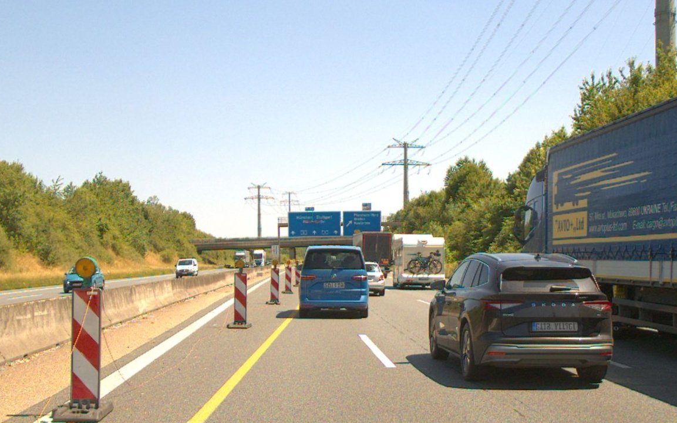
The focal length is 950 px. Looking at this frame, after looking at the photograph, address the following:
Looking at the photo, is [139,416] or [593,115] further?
[593,115]

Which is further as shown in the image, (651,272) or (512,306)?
(651,272)

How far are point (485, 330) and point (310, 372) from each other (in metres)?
2.91

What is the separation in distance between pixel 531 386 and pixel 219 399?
3822 millimetres

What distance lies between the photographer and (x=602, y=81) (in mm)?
71639

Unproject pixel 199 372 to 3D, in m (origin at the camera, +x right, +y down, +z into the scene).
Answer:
(-1.88, 2.08, 12.75)

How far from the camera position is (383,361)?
47.3ft

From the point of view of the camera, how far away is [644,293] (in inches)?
686

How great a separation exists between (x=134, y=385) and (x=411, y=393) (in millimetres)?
3364

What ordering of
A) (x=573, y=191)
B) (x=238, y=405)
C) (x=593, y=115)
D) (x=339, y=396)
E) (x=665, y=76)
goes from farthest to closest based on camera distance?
(x=593, y=115) → (x=665, y=76) → (x=573, y=191) → (x=339, y=396) → (x=238, y=405)

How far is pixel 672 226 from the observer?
14.9 metres

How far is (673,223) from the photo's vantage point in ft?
49.0

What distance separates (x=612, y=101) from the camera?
2667 inches

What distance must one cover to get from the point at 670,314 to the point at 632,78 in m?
50.6

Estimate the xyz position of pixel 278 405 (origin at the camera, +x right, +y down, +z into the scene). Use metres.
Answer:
(-0.64, 1.95, 9.93)

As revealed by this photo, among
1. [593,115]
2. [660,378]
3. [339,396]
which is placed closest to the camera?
[339,396]

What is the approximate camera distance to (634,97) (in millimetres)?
58384

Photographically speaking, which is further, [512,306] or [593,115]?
[593,115]

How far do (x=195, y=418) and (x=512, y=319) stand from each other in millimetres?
4037

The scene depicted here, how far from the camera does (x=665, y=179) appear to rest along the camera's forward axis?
15291 millimetres

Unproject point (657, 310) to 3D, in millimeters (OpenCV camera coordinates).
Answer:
(5370, 1583, 15837)

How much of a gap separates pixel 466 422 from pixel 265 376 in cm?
413

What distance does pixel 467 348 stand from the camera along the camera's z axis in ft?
40.6
